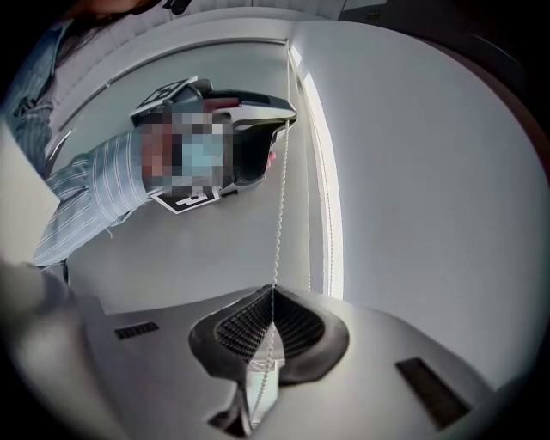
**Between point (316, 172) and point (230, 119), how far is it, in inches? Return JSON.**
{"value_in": 7.5}

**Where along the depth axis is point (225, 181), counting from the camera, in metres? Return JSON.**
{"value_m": 0.133}

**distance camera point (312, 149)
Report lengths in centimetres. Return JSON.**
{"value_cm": 26.4}

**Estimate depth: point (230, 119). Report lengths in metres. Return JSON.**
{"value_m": 0.109}

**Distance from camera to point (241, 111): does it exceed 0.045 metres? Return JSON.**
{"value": true}

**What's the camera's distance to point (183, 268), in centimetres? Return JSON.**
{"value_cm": 21.3}

